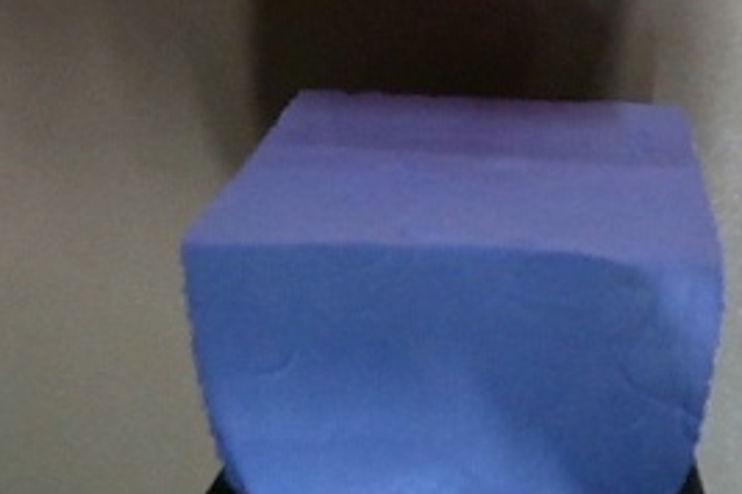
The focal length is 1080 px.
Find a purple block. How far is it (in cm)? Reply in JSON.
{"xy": [454, 298], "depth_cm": 12.2}
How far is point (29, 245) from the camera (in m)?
0.20
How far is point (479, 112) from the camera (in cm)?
16.7
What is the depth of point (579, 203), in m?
0.13
